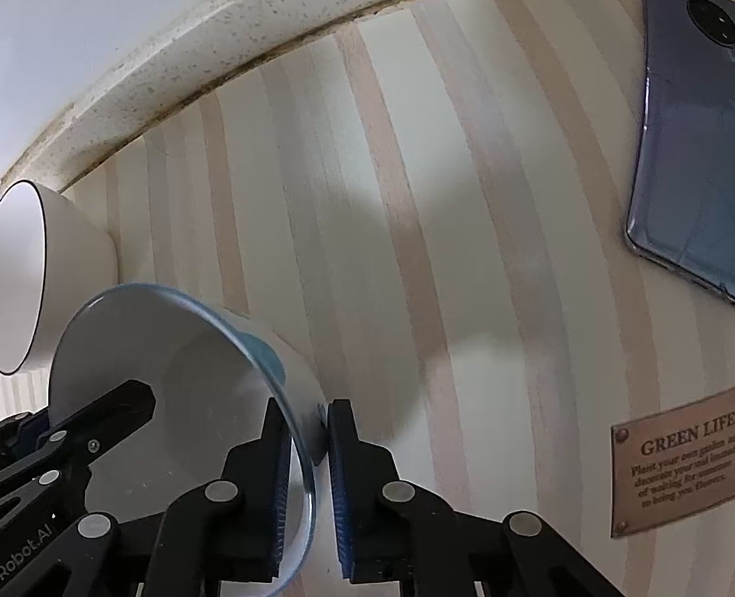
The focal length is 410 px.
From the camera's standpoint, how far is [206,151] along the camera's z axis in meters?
0.167

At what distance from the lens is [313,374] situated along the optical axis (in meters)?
0.145

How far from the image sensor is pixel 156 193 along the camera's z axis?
0.176 metres

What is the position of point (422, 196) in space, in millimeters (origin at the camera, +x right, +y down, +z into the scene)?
(19, -34, 136)

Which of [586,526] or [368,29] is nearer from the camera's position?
[586,526]

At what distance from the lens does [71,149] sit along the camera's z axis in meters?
0.195

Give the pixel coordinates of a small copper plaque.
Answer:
(685, 460)

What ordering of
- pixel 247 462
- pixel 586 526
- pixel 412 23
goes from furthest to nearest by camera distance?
pixel 412 23 → pixel 586 526 → pixel 247 462

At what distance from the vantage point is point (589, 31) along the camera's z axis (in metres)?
0.116

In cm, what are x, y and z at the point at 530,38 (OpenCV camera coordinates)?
(6.4, -9.6, 12.4)

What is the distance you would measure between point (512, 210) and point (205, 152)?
0.131 meters

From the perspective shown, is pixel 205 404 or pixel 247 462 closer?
pixel 247 462

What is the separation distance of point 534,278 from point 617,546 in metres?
0.100

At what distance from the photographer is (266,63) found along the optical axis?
0.160m

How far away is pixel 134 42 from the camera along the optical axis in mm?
156

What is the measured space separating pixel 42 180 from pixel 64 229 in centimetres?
10.1

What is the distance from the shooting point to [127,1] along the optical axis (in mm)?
135

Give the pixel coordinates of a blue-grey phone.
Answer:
[712, 151]

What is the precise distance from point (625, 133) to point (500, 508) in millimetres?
132
